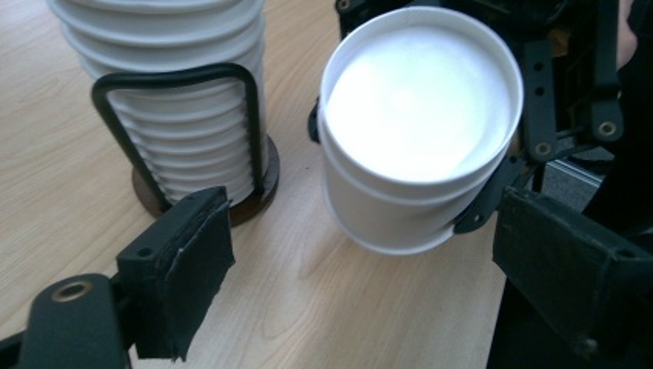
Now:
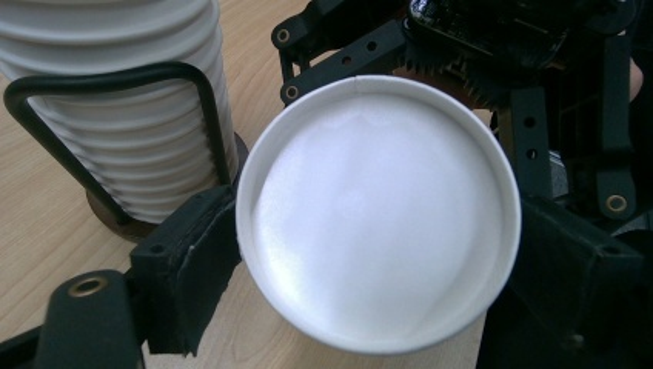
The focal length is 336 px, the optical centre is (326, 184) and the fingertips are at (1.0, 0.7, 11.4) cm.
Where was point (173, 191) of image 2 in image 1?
[211, 181]
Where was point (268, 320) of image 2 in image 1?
[294, 303]
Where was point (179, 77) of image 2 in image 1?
[231, 76]
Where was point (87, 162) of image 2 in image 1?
[143, 151]
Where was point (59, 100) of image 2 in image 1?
[130, 94]
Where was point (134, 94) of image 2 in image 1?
[193, 90]
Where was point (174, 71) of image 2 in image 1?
[228, 71]
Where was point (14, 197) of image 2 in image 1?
[70, 185]
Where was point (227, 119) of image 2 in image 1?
[263, 117]
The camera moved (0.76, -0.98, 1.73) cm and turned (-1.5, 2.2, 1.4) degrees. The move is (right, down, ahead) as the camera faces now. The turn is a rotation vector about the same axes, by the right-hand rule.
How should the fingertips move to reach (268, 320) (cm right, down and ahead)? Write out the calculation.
Same point in image 1: (294, 303)
Lens distortion: small
Without the rotation = (294, 303) rotated by (1.5, -2.2, -1.4) degrees = (284, 295)
Parallax in y = 295 - 320 = -25 px
Pixels from centre = 295 - 184 = 111 px
Depth = (focal length * move down - pixels from centre * move ahead) / parallax = (336 * (-0.98) - 111 * 1.73) / (-25) = (-329.28 - 192.03) / (-25) = -521.31 / (-25) = 20.9 cm
Right of the camera = (x - centre x) * depth / focal length = (268 - 326) * 20.9 / 336 = -3.6 cm
Down from the camera = (y - centre y) * depth / focal length = (320 - 184) * 20.9 / 336 = 8.5 cm
Offset = (right, down, depth) - fingertips = (-3.6, 8.5, 20.9) - (1.0, 0.7, 11.4) = (-4.6, 7.8, 9.5) cm
Between the fingers? no
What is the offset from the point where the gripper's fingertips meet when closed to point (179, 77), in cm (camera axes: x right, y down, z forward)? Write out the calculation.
Same point in image 1: (231, 76)
Lens distortion: small
Without the rotation = (231, 76) rotated by (1.5, -2.2, -1.4) degrees = (213, 67)
Parallax in x = 213 - 179 = 34 px
Pixels from centre = 213 - 326 = -113 px
Depth = (focal length * move right - pixels from centre * move ahead) / parallax = (336 * 0.76 - (-113) * 1.73) / 34 = (255.36 - (-195.49)) / 34 = 450.85 / 34 = 13.3 cm
Right of the camera ~ -5.9 cm
Down from the camera ~ -4.3 cm
Offset = (right, down, depth) - fingertips = (-5.9, -4.3, 13.3) - (1.0, 0.7, 11.4) = (-6.9, -5.0, 1.9) cm
Between the fingers? no
